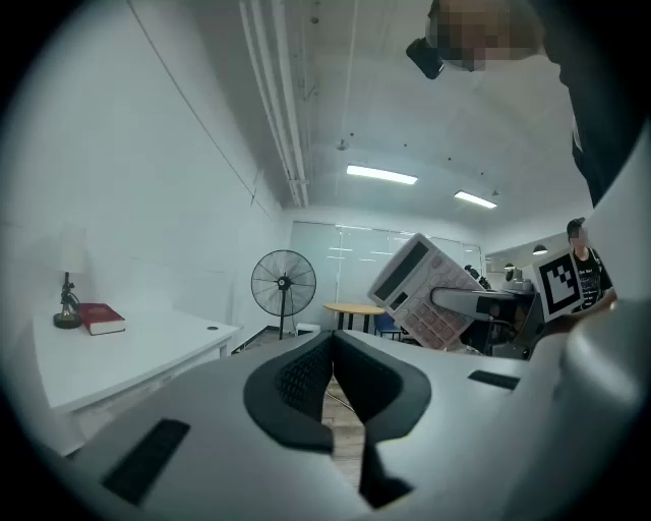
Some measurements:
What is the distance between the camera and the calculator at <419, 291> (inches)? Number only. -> 7.2
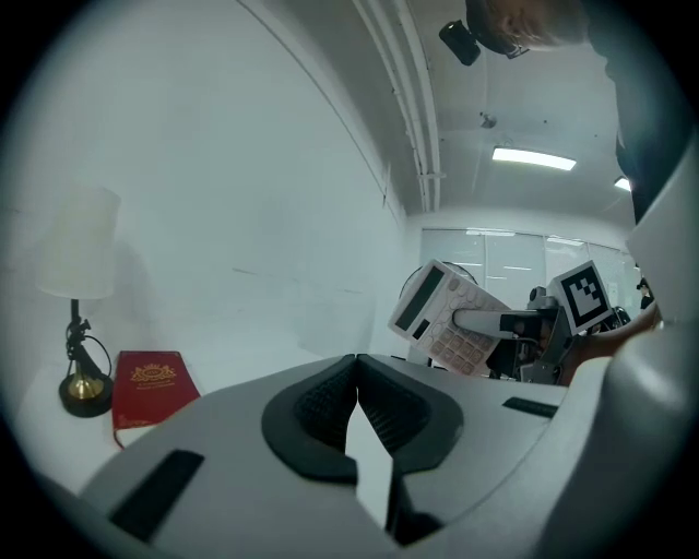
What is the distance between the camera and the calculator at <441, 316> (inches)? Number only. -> 8.0
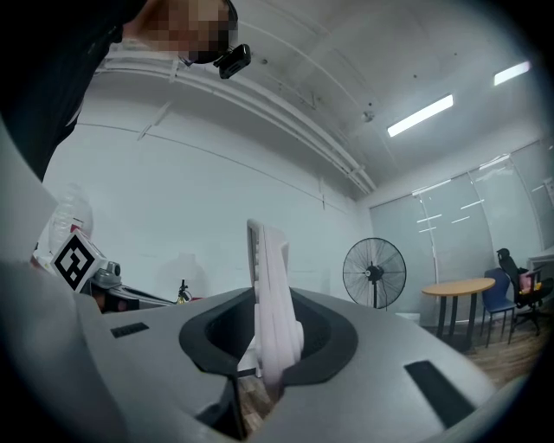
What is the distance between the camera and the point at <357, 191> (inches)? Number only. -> 110.7
